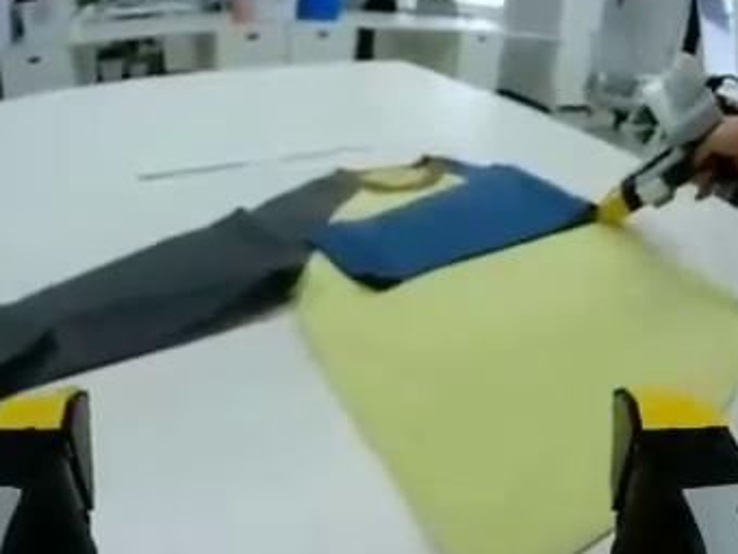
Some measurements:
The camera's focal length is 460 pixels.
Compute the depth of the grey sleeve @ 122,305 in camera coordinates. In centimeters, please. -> 30.0
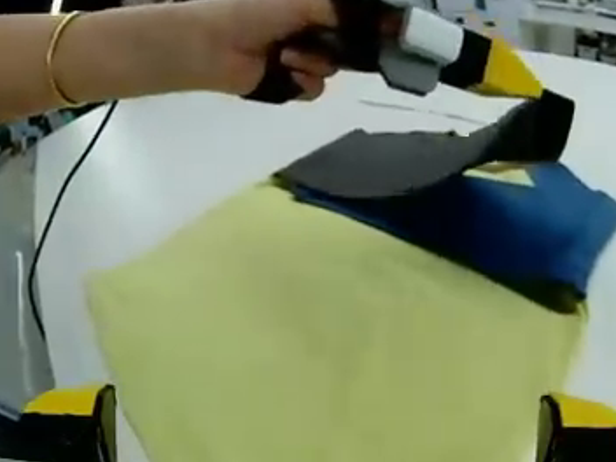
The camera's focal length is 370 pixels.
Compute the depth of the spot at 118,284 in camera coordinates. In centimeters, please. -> 32.4
